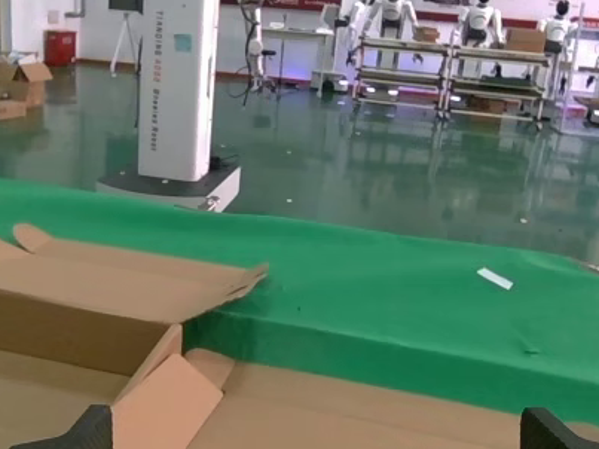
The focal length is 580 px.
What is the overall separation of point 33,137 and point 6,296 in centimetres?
408.2

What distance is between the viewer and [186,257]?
0.691 m

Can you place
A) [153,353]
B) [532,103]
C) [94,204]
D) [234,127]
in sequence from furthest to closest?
[532,103] > [234,127] > [94,204] > [153,353]

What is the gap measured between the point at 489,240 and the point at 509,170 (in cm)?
150.4

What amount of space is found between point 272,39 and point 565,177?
11.239ft

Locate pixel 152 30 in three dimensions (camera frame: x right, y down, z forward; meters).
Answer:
(-0.627, -0.826, 2.399)

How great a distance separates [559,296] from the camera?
66.9 cm

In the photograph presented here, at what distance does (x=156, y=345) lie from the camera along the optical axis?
0.418m

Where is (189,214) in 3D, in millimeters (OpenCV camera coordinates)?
(-152, -14, 800)

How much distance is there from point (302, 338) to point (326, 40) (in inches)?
237.78

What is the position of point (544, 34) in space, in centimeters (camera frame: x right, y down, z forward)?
(239.9, -185.7, 566.0)

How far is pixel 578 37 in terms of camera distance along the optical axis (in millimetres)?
5778

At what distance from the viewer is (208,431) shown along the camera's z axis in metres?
0.407

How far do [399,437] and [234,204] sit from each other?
2.741m

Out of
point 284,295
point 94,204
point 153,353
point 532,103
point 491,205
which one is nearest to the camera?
point 153,353

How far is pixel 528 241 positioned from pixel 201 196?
66.87 inches

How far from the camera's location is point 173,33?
2388 millimetres

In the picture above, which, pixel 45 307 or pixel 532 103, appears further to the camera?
pixel 532 103

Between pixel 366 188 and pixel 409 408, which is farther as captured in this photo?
pixel 366 188

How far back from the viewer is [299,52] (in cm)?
631.0

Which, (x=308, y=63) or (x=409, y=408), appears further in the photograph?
(x=308, y=63)

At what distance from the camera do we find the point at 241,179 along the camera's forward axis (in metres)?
3.511

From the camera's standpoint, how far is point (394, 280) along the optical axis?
667mm
